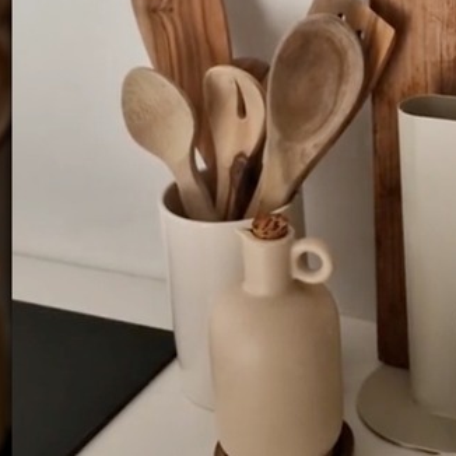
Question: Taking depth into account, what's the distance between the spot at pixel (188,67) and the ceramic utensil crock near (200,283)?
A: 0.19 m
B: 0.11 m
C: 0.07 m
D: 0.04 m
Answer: A

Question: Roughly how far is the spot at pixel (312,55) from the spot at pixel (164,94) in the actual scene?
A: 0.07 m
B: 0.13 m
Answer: B

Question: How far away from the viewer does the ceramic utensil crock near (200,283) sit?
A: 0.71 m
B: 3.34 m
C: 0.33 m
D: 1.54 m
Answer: D

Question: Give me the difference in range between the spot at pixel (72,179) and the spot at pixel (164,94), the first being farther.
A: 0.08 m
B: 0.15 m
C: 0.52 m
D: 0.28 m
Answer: D

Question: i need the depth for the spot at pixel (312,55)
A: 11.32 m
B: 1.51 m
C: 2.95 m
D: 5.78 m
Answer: B

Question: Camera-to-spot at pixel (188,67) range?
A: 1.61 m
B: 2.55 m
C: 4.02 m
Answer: A

